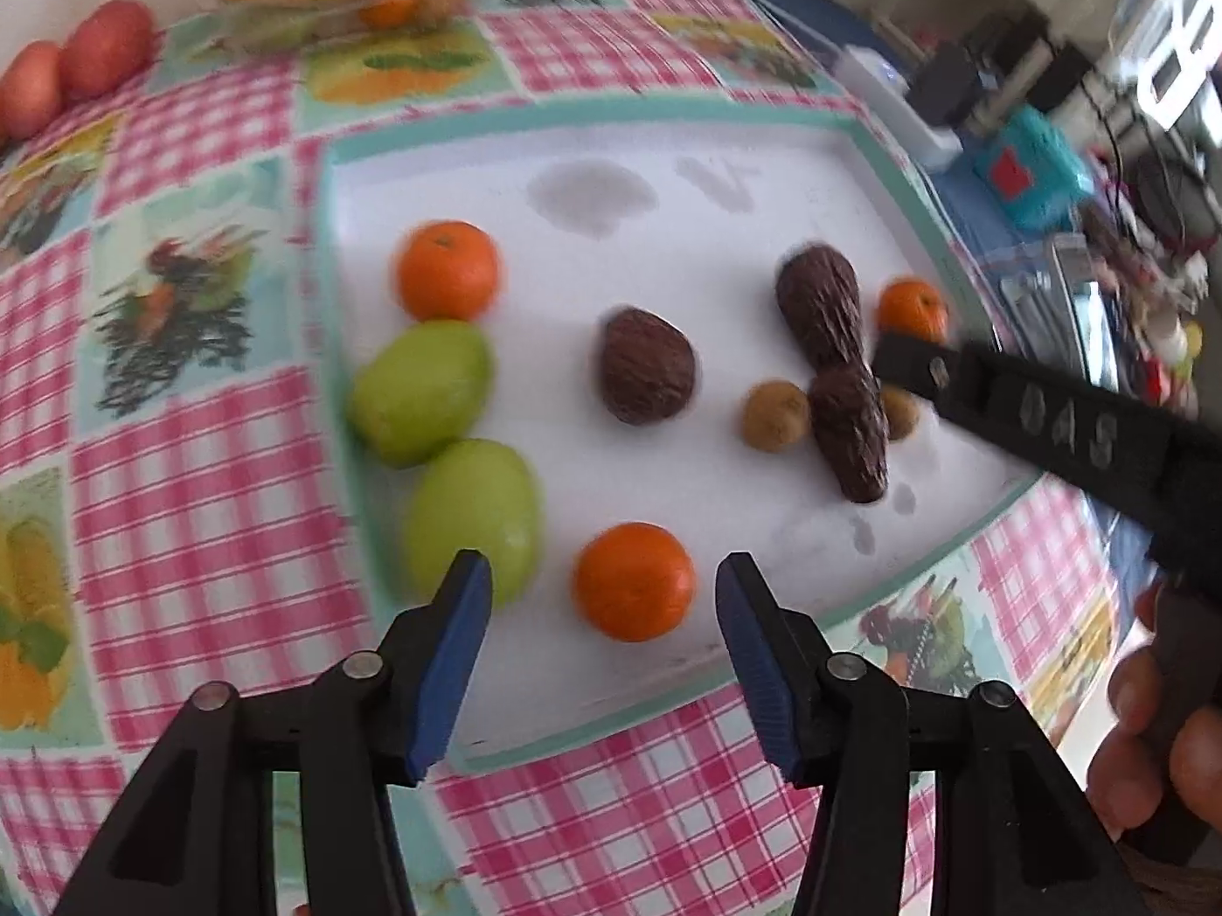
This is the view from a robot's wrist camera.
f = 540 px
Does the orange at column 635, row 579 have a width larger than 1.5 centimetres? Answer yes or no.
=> yes
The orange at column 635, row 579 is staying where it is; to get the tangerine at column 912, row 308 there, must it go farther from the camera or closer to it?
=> closer
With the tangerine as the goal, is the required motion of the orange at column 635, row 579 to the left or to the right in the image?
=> right
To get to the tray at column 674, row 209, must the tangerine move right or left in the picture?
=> left
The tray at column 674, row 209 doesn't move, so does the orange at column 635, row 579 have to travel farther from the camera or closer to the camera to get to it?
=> farther
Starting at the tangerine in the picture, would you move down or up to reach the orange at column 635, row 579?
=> down
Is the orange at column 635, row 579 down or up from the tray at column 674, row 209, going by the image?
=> down
